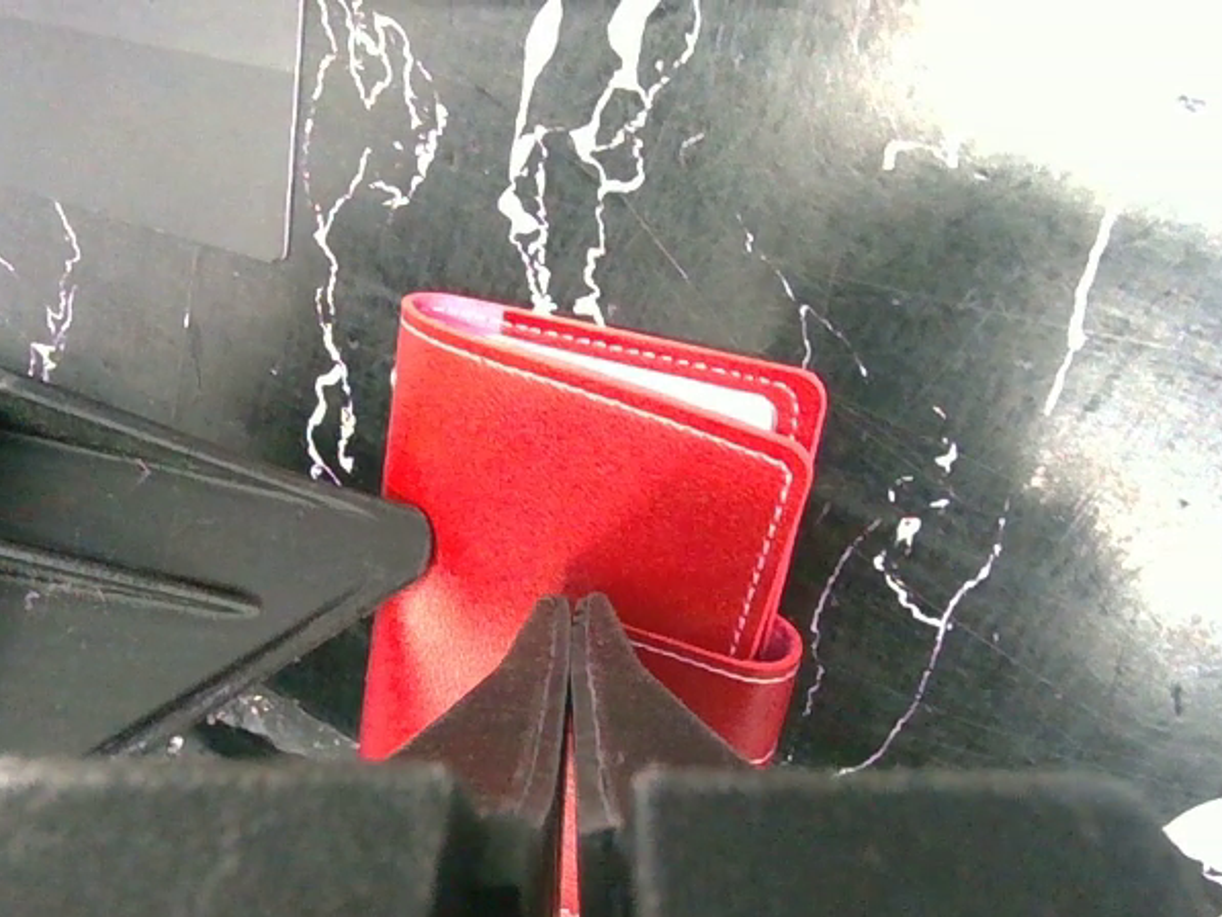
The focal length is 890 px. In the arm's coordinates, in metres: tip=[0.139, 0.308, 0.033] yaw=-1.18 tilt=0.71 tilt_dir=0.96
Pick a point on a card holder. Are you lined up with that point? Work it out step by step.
Card holder: at (602, 455)
Spot straight below the gripper: (618, 571)
Gap right in the picture: about 0.006 m
Gap up in the picture: about 0.029 m
Picture right, in the arm's axes = (cos(yaw), sin(yaw)) = (cos(-1.18), sin(-1.18)) = (0.381, -0.925)
Picture up, in the arm's axes = (-sin(yaw), cos(yaw)) = (0.925, 0.381)
Move = gap right * picture right + gap up * picture up = 0.006 * (0.381, -0.925) + 0.029 * (0.925, 0.381) = (0.029, 0.005) m
New position = tip + move = (0.139, 0.308) + (0.029, 0.005) = (0.168, 0.313) m
Distance to move = sqrt(0.029^2 + 0.005^2) = 0.029 m
Lined up (within 0.02 m)? 0.029 >= 0.02, so no
